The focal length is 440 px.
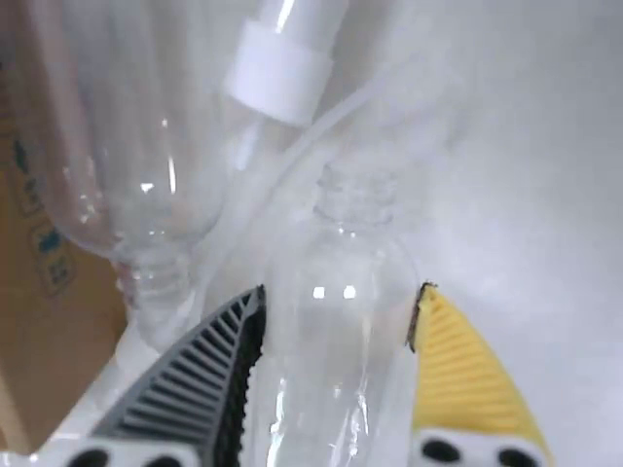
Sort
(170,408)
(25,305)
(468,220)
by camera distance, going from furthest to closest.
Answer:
1. (468,220)
2. (25,305)
3. (170,408)

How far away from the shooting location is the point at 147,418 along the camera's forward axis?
84 millimetres

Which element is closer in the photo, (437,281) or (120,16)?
(120,16)

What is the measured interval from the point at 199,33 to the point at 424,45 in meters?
0.059

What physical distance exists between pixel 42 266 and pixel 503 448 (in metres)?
0.111

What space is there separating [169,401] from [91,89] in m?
0.082

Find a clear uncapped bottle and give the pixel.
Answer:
[336,341]

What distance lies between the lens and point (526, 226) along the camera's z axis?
128mm

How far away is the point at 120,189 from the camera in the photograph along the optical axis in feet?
0.403

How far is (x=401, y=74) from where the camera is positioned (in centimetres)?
11.4

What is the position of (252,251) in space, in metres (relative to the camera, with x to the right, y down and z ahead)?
(-0.019, 0.006, 0.138)

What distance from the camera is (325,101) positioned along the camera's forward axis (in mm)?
119

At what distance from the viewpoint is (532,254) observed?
0.429 ft

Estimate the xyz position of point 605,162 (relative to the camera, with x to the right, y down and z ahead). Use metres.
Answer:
(0.080, -0.019, 0.120)

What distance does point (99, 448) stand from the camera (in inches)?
2.93

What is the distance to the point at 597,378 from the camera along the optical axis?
0.146 metres

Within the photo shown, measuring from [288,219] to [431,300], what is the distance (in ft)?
0.155

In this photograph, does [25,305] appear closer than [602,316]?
Yes
